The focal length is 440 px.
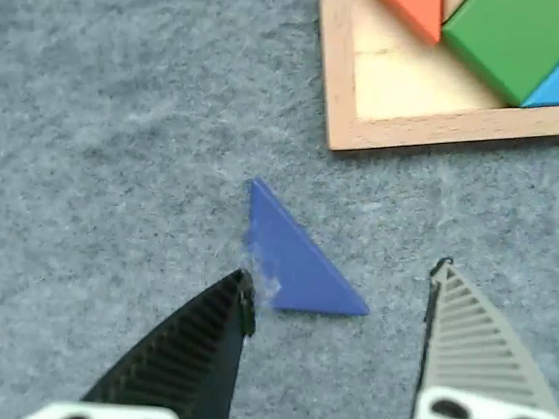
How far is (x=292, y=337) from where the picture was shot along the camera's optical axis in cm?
17.2

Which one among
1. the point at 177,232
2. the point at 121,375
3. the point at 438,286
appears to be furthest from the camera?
the point at 177,232

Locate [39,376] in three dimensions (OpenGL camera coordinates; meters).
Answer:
(-0.096, -0.067, -0.176)

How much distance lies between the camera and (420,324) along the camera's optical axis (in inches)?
6.72

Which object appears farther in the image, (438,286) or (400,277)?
(400,277)

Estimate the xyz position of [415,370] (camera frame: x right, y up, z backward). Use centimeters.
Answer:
(5.4, -6.5, -17.6)

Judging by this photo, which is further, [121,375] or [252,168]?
[252,168]

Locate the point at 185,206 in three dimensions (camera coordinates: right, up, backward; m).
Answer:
(-0.034, 0.001, -0.159)

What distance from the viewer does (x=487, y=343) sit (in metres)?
0.090

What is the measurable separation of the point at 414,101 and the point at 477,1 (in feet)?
0.109

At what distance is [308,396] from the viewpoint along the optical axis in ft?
0.586

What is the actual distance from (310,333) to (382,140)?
79 mm

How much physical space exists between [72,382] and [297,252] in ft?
0.354

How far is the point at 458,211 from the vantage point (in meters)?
0.160

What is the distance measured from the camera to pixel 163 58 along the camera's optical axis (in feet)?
0.478

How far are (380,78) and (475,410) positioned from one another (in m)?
0.106

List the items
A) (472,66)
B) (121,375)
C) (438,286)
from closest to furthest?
(121,375), (438,286), (472,66)

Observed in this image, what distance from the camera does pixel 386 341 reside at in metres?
0.173

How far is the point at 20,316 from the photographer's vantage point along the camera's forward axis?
0.169 meters

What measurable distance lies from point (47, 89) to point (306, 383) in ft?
0.474

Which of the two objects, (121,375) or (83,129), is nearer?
(121,375)

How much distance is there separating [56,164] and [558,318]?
19.5 centimetres

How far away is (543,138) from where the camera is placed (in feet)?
0.504
